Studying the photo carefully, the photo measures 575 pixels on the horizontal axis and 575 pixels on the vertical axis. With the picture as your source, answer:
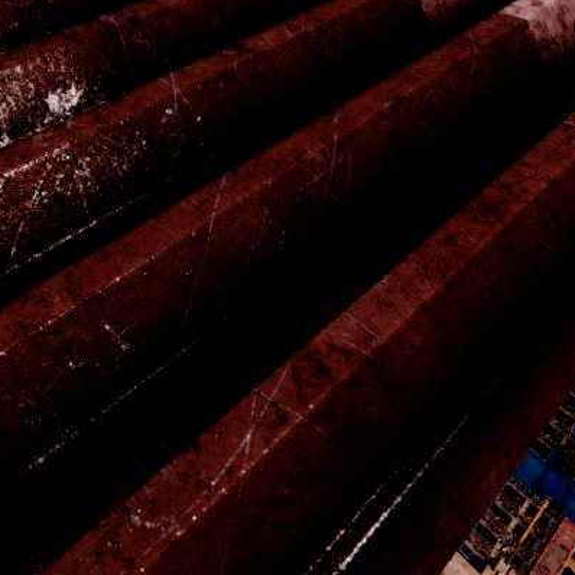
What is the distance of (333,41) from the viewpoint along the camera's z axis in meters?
1.68

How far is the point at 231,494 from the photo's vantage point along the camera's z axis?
2.41ft

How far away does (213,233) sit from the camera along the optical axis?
1100 millimetres

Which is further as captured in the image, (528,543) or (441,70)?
(528,543)

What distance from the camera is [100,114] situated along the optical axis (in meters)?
1.37

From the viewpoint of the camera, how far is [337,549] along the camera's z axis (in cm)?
80

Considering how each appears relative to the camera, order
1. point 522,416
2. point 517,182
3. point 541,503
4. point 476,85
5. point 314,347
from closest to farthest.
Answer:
point 314,347
point 522,416
point 517,182
point 476,85
point 541,503

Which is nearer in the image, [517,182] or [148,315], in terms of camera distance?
[148,315]

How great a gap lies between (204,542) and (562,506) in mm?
88654

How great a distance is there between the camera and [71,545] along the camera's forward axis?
0.71 m

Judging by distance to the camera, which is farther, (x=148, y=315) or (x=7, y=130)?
(x=7, y=130)

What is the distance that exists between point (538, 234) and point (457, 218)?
0.22 metres

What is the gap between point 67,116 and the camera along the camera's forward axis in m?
1.62

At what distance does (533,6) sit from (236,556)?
79.7 inches

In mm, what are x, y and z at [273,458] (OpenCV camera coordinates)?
(-20, 287, 769)

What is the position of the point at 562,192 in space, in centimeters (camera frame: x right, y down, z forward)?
(71, -24, 114)

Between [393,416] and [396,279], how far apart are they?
282 millimetres

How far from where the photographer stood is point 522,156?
1184 millimetres

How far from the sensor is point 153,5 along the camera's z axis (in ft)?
5.87

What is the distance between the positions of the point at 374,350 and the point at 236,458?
0.32 m

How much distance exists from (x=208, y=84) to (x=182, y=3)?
0.57 m

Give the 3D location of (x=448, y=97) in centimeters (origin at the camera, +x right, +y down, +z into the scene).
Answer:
(52, -60, 145)

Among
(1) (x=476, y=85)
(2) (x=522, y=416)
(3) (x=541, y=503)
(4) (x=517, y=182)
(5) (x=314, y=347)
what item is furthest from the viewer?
(3) (x=541, y=503)
